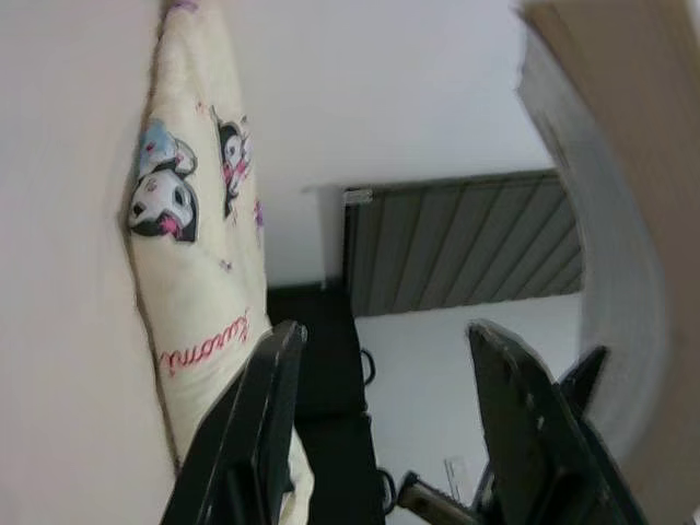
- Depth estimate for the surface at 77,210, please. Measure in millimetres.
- 383 mm
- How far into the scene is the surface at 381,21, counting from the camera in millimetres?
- 854 mm
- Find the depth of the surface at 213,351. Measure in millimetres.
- 553 mm
